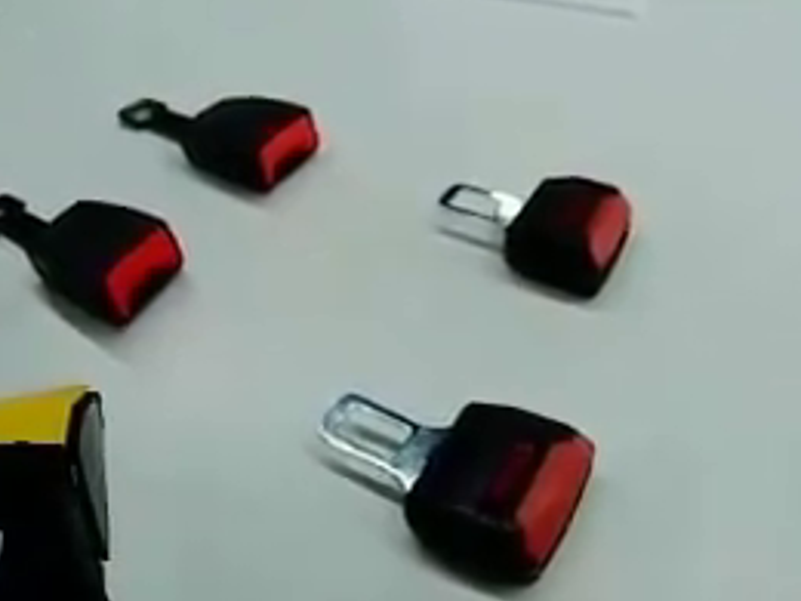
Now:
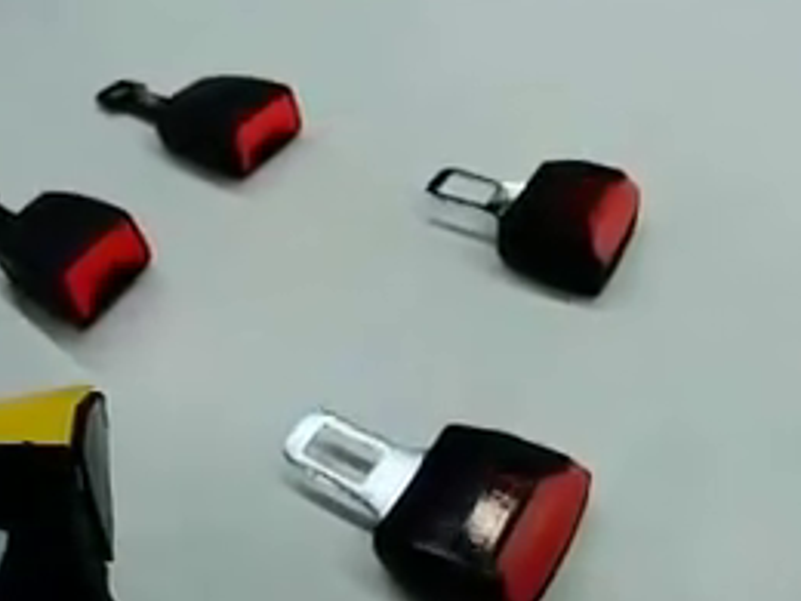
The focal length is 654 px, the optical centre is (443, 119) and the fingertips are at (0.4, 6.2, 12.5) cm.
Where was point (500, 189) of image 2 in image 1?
[505, 203]
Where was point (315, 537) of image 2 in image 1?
[347, 509]
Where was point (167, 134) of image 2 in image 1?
[191, 150]
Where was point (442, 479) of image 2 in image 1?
[463, 450]
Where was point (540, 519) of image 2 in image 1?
[551, 481]
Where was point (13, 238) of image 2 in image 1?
[47, 244]
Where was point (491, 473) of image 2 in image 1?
[508, 442]
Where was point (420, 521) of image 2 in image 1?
[445, 487]
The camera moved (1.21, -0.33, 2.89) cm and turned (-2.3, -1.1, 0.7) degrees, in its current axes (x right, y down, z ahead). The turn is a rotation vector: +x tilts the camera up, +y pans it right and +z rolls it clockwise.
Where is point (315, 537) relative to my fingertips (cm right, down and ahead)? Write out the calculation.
Match in image 1: (347, 509)
Lens distortion: too large to triangulate
Depth: about 16.7 cm
Right of the camera: about -3.9 cm
Down from the camera: about 12.8 cm
From the fingertips = (right, down, depth) - fingertips = (-3.9, 12.8, 16.7) - (0.4, 6.2, 12.5) = (-4.3, 6.6, 4.2) cm
Would closing now pinch that exact spot? no
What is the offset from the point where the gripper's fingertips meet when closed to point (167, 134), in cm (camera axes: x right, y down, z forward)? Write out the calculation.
Match in image 1: (191, 150)
Lens distortion: too large to triangulate
Depth: about 33.2 cm
Right of the camera: about -14.9 cm
Down from the camera: about 0.8 cm
From the fingertips = (right, down, depth) - fingertips = (-14.9, 0.8, 33.2) - (0.4, 6.2, 12.5) = (-15.3, -5.4, 20.7) cm
Would closing now pinch that exact spot? no
